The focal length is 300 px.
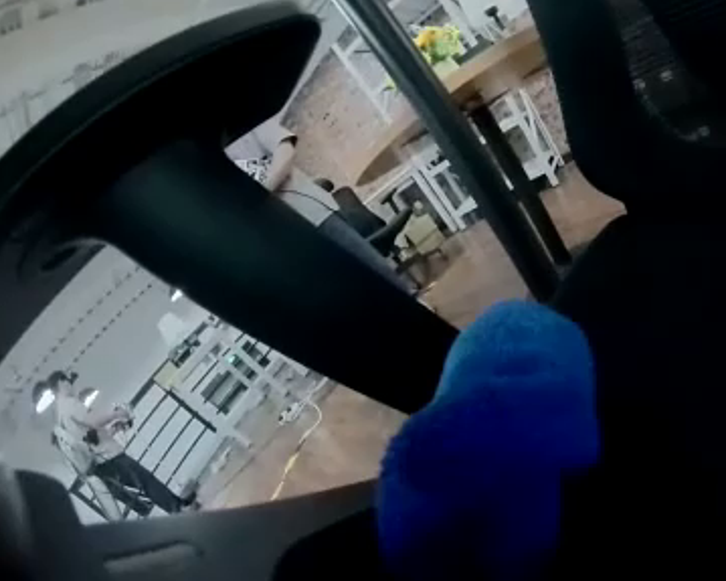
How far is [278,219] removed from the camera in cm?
13.7

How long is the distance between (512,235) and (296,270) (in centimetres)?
32.9

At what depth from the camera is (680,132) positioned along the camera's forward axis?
0.395 ft

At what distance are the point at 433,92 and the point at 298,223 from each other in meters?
0.297

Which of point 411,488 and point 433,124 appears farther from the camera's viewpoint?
point 433,124

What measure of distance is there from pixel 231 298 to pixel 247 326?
0.014 m

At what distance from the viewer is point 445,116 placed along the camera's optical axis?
0.336 meters

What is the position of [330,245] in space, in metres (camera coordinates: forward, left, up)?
(0.145, 0.015, 0.020)

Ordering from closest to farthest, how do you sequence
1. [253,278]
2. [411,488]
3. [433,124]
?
[411,488], [253,278], [433,124]

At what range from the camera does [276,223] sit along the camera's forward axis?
5.38 inches

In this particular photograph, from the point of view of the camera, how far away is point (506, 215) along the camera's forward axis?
36.1cm

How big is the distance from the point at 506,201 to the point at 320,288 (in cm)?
31.1

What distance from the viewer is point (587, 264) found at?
0.166 metres

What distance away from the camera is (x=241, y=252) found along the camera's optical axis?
0.438 ft

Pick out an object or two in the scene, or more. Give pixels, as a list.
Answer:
- cloth [494,432]

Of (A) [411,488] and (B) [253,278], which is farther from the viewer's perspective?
(B) [253,278]

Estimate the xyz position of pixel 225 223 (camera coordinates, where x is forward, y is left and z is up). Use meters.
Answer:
(0.131, 0.057, 0.027)

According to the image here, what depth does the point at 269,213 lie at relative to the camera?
0.136 m
